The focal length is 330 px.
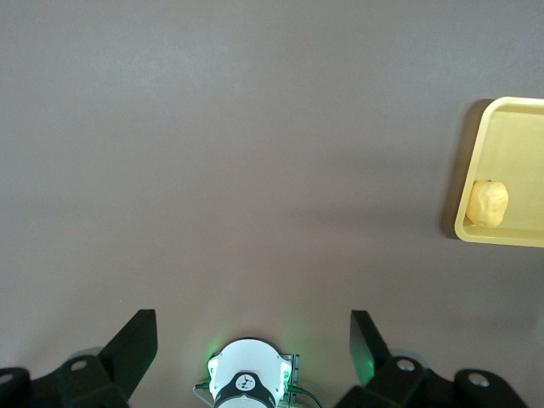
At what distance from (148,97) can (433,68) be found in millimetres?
497

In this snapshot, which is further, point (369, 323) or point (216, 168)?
point (216, 168)

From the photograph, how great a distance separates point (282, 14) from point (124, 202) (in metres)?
0.448

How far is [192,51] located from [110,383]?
1.871ft

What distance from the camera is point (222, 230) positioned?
653 mm

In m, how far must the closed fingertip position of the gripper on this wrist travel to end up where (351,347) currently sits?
0.048

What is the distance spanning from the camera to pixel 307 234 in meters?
0.648

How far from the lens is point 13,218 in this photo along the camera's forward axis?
0.660 metres

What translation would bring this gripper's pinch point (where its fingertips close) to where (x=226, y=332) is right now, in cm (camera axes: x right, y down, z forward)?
(-9.5, 21.3, 55.8)

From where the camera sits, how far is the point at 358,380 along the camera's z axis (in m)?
0.746

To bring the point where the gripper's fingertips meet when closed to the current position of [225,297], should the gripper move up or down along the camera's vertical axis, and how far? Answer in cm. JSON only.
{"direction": "down", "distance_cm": 12.9}

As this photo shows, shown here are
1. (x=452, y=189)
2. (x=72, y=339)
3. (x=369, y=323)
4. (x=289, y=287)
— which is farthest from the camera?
(x=72, y=339)

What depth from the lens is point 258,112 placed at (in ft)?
1.919

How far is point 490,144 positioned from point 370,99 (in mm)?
236

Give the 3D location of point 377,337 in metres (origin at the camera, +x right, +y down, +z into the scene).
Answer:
(0.039, 0.049, 0.123)

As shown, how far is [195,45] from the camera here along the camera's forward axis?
1.824 feet

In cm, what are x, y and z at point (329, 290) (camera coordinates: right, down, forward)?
(11.4, 17.1, 68.2)

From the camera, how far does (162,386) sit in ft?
2.539

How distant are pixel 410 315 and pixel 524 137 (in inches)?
15.90

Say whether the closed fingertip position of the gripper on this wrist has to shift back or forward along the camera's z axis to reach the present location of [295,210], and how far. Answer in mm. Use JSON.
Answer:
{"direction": "forward", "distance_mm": 471}

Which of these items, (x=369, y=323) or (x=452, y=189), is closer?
(x=369, y=323)

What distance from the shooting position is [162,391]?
0.778 metres

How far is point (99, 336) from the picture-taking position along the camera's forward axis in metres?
0.739

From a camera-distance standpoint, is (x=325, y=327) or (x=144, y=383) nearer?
(x=325, y=327)

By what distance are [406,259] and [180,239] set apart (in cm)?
45.5

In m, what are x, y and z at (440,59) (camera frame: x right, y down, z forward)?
(0.280, -0.250, 0.549)

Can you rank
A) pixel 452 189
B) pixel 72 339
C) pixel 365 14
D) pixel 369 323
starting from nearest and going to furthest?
pixel 369 323, pixel 365 14, pixel 452 189, pixel 72 339
